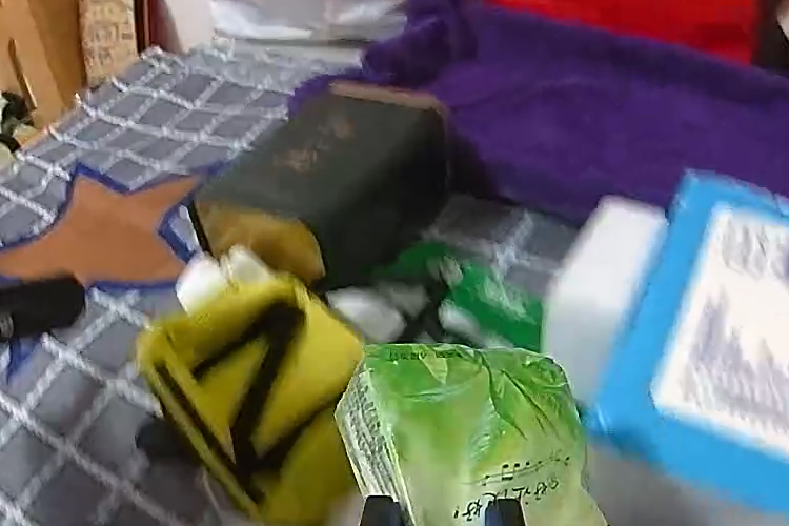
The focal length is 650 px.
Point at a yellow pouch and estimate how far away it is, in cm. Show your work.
Pixel: (250, 373)
Edge pixels: (199, 456), (352, 330)
Size in the image = √((352 − 199)² + (456 − 330)²) = 198 px
Actual size ≈ 7.4 cm
Depth = focal length × actual size ÷ size in the image = 650 × 7.4 ÷ 198 = 24.3 cm
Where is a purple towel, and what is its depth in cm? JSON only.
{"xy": [566, 113], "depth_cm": 41.5}
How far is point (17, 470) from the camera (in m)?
0.247
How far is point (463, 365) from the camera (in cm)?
14.7
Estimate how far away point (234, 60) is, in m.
0.506
